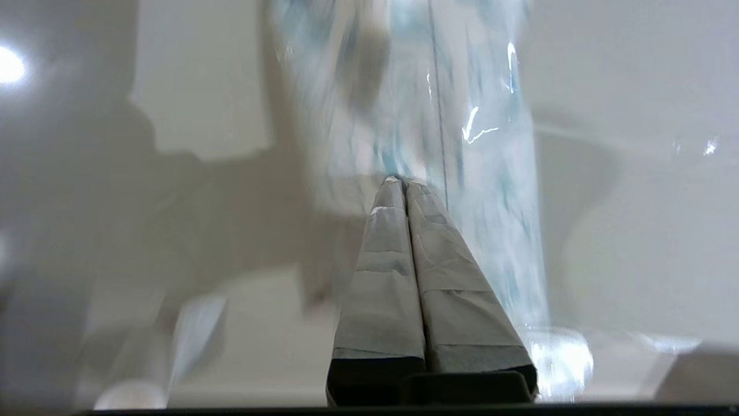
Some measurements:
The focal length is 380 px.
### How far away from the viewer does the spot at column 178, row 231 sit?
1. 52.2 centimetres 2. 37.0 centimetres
2

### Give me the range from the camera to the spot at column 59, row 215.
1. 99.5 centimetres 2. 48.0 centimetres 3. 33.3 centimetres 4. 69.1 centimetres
3

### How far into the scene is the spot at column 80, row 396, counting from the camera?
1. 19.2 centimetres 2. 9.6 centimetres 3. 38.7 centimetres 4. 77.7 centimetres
3

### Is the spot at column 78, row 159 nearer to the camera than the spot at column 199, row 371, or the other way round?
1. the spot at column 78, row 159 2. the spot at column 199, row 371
1

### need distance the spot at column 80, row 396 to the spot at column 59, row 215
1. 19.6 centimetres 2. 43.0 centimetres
1

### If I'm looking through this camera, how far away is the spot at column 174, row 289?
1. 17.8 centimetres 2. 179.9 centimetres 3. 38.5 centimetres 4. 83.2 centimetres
3

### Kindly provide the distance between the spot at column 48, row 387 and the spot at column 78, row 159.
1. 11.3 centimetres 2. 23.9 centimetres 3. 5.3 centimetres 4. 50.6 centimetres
2

